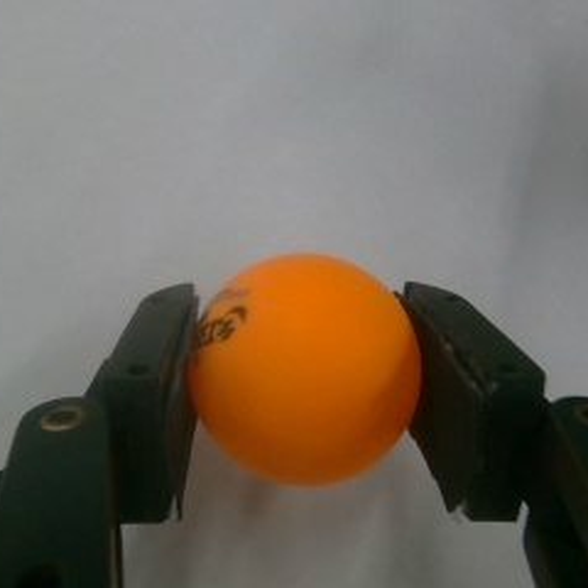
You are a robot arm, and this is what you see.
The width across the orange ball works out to 3 cm.
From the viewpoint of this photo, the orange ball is 7 cm away.
